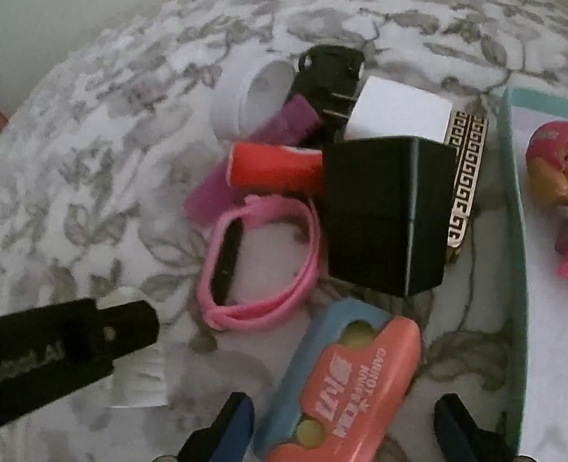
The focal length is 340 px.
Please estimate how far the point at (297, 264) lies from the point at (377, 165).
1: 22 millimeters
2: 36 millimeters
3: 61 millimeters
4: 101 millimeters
3
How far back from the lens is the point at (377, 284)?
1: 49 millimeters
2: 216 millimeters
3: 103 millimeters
3
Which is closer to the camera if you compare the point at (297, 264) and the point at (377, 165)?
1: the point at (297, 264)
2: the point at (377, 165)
2
